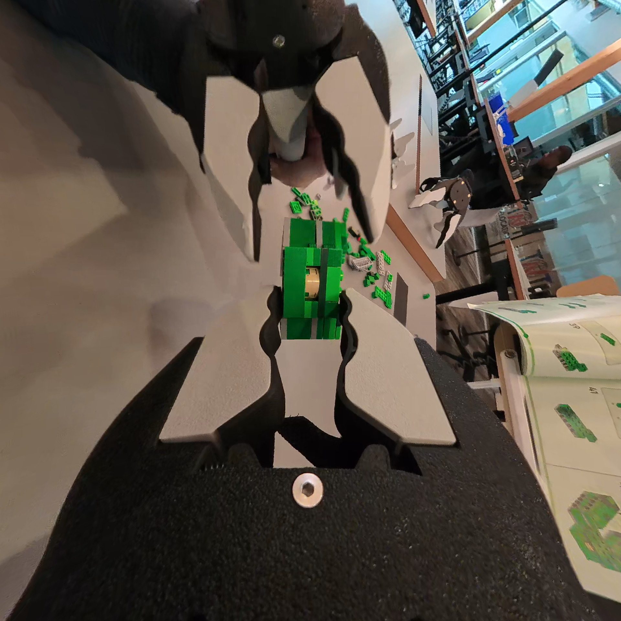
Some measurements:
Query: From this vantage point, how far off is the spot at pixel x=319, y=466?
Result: ~3.4 inches
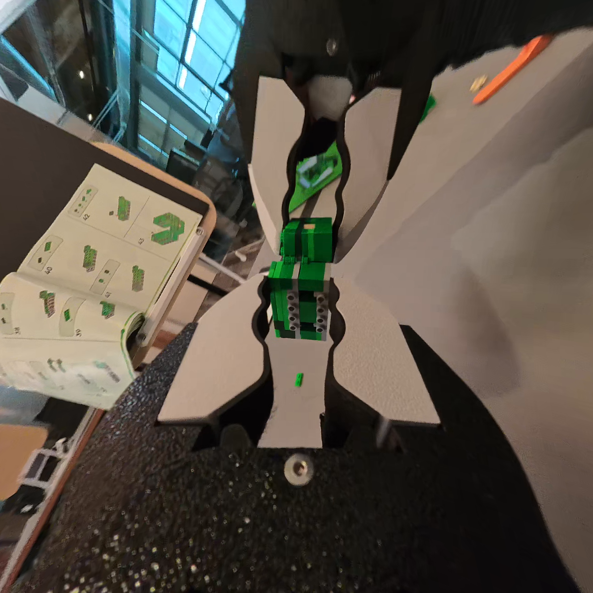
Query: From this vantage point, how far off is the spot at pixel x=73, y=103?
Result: ~154.1 inches
